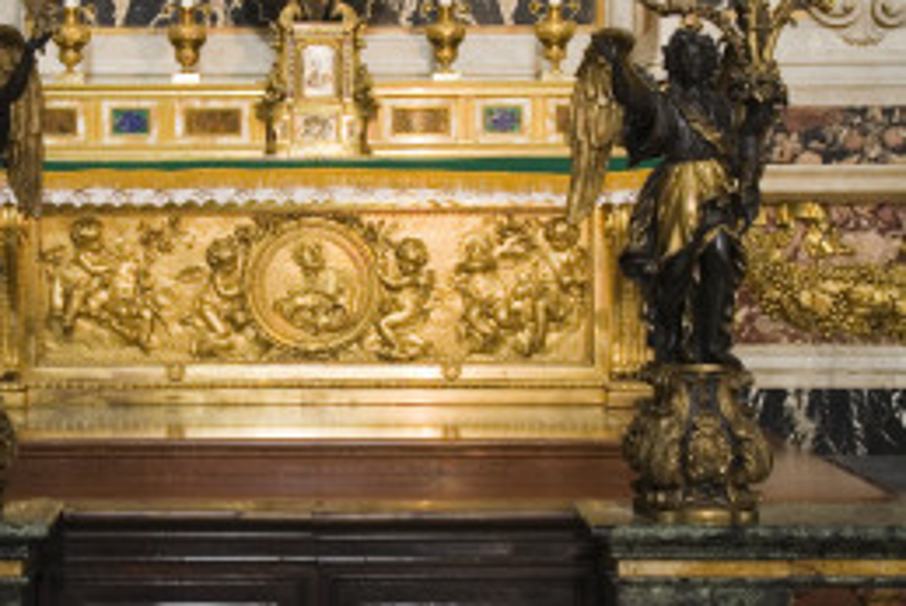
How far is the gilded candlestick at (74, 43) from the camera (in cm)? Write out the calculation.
Edge pixels: (82, 8), (61, 65)
Physical size ≈ 22.8 cm
Apparent size = √((82 - 61)² + (65 - 8)²) = 61 px
Focal length ≈ 1860 px
Distance = focal length · physical size / apparent size = 1860 · 22.8 / 61 = 695.2 cm
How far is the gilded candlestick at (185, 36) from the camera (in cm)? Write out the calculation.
Edge pixels: (186, 8), (186, 73)
Physical size ≈ 24.7 cm
Apparent size = 73 - 8 = 65 px
Distance = focal length · physical size / apparent size = 1860 · 24.7 / 65 = 706.8 cm
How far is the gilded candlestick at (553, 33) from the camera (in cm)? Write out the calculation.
Edge pixels: (549, 4), (557, 73)
Physical size ≈ 26.2 cm
Apparent size = √((557 - 549)² + (73 - 4)²) = 69 px
Distance = focal length · physical size / apparent size = 1860 · 26.2 / 69 = 706.3 cm
